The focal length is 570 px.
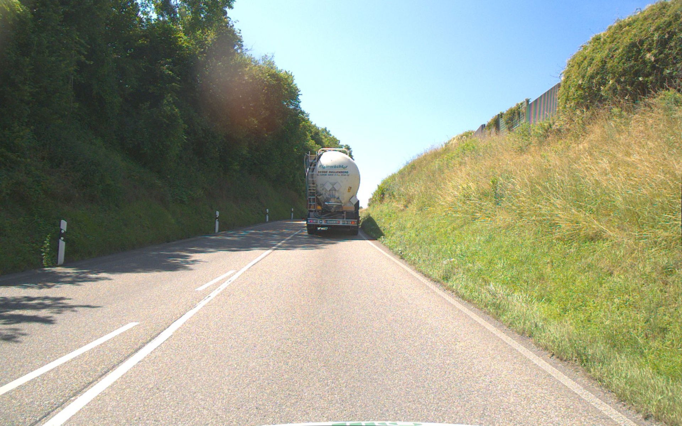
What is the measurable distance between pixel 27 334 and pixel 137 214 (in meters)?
15.7

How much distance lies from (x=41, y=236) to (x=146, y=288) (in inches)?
230

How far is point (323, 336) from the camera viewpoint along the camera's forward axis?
6960mm

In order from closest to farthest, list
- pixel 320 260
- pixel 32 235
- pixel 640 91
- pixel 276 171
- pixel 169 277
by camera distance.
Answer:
pixel 169 277 → pixel 32 235 → pixel 320 260 → pixel 640 91 → pixel 276 171

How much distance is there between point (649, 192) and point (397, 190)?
2322 centimetres

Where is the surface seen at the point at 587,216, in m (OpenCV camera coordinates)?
(4.84, 0.14, 11.54)

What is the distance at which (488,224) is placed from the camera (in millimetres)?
16377

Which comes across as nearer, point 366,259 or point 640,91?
point 366,259

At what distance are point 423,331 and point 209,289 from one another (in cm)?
478

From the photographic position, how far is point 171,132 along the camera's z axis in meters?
28.0

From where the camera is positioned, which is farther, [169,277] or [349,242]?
[349,242]

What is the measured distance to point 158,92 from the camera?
31928mm

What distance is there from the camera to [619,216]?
10.5 meters

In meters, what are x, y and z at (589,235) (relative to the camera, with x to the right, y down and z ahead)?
(4.67, 0.48, 11.00)

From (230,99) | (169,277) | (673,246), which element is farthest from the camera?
(230,99)

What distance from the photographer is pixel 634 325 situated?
6845 millimetres

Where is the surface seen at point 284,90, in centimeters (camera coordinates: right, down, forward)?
(-554, -1014, 5118)

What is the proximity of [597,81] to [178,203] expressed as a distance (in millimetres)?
18738

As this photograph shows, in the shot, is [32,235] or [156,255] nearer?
[32,235]

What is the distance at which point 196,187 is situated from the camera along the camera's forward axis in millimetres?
30357

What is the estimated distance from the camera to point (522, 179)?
627 inches

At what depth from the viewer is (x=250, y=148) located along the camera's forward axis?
4927 centimetres

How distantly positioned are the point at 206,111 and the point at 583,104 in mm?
21025
